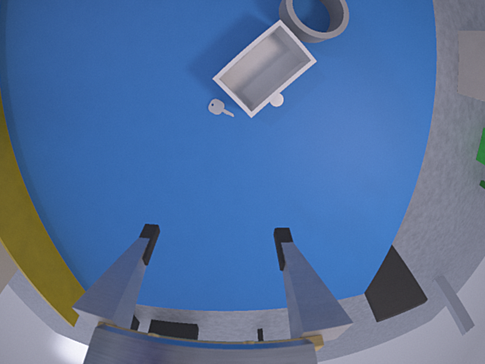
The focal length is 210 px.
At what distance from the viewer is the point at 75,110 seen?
0.296 meters

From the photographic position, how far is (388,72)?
289 mm

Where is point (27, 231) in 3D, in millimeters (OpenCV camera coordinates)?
(-569, 134, 351)

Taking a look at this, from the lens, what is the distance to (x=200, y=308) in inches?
22.57

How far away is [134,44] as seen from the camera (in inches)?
10.20

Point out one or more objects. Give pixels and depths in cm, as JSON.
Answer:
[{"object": "coin", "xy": [277, 100], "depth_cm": 31.3}, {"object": "tray", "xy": [264, 68], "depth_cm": 28.9}, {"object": "key", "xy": [218, 108], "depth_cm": 31.4}]

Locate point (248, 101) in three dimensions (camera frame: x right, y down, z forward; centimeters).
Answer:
(1.0, -12.3, 31.1)

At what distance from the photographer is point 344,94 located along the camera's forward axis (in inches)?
12.22

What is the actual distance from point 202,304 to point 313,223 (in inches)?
16.03

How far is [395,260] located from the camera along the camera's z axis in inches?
47.23

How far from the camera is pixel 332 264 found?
0.497 m

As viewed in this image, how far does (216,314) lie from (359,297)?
1.408 metres

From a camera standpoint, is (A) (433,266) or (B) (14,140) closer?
(B) (14,140)

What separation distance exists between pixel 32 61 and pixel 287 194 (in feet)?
1.947

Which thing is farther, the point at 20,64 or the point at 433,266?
the point at 433,266

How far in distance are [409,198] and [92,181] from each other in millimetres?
719

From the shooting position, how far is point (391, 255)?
1249mm
